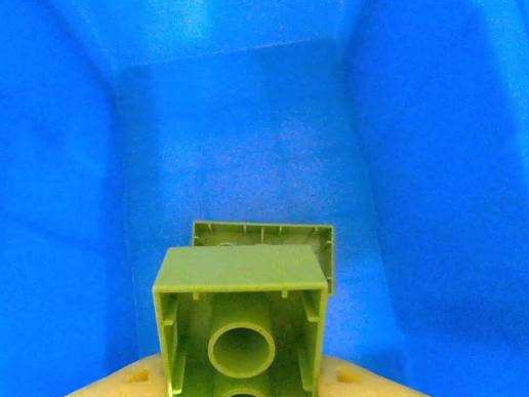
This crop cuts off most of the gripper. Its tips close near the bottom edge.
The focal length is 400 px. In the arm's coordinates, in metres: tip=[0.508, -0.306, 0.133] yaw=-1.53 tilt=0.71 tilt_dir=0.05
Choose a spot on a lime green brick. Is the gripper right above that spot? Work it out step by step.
Lime green brick: at (241, 322)
Where the gripper would land: (243, 382)
Gap right in the picture ≈ 0.000 m
Gap up in the picture ≈ 0.013 m
Picture right, in the arm's axes = (cos(yaw), sin(yaw)) = (cos(-1.53), sin(-1.53)) = (0.041, -0.999)
Picture up, in the arm's axes = (-sin(yaw), cos(yaw)) = (0.999, 0.041)
Move = gap right × picture right + gap up × picture up = 0.000 × (0.041, -0.999) + 0.013 × (0.999, 0.041) = (0.013, 0.001) m
New position = tip + move = (0.508, -0.306) + (0.013, 0.001) = (0.521, -0.305) m
Distance to move = √(0.013² + 0.001²) = 0.013 m
Lined up (within 0.02 m)? 0.013 < 0.02, so yes
